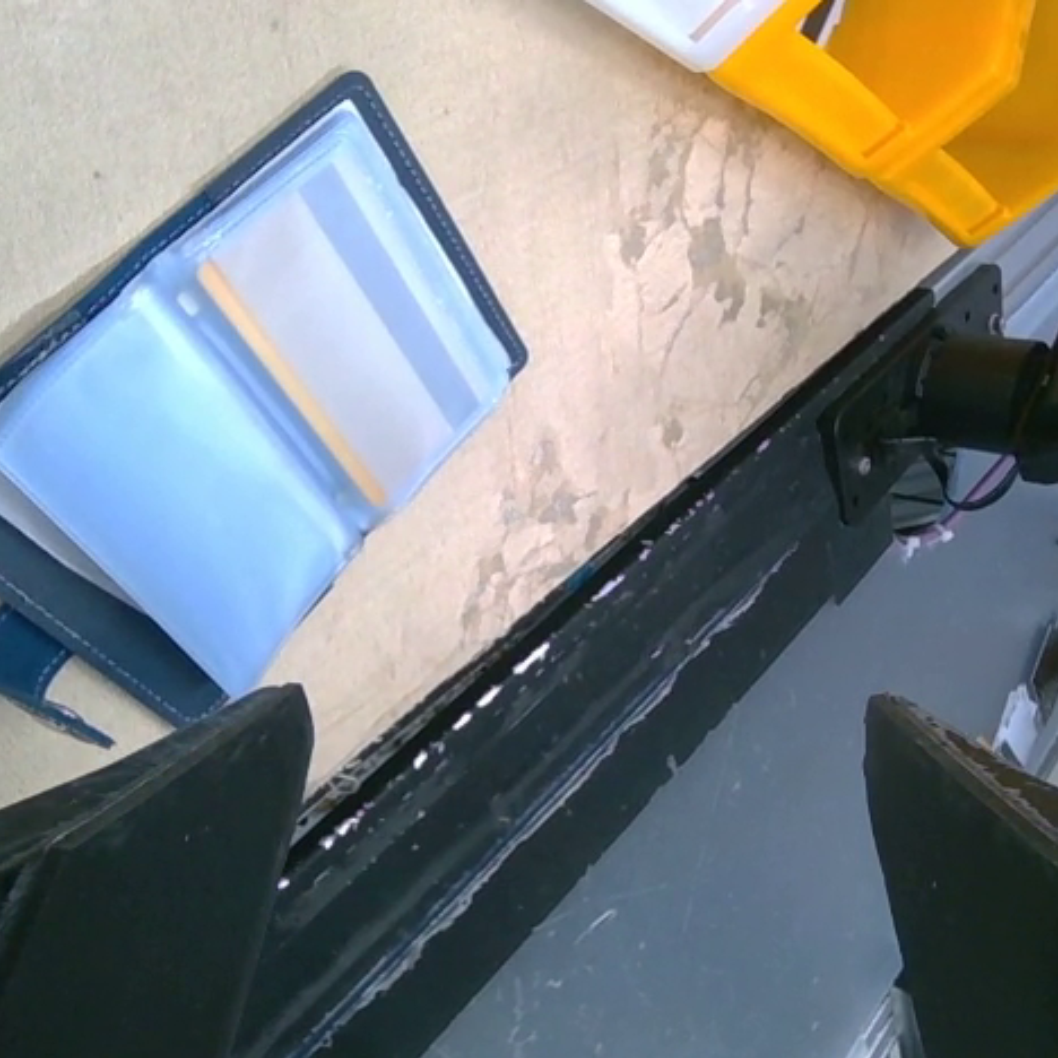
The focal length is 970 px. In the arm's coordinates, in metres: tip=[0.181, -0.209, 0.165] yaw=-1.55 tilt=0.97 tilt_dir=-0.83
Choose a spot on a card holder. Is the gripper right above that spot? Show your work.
Card holder: at (157, 480)
Going straight down, the gripper lands at: (178, 544)
Gap right in the picture ≈ -0.003 m
Gap up in the picture ≈ 0.016 m
Picture right, in the arm's axes = (cos(yaw), sin(yaw)) = (cos(-1.55), sin(-1.55)) = (0.021, -1.000)
Picture up, in the arm's axes = (-sin(yaw), cos(yaw)) = (1.000, 0.021)
Move = gap right × picture right + gap up × picture up = -0.003 × (0.021, -1.000) + 0.016 × (1.000, 0.021) = (0.016, 0.003) m
Target = tip + move = (0.181, -0.209) + (0.016, 0.003) = (0.197, -0.206) m
Distance to move = √(0.016² + 0.003²) = 0.016 m
Lined up (within 0.02 m)? 0.016 < 0.02, so yes
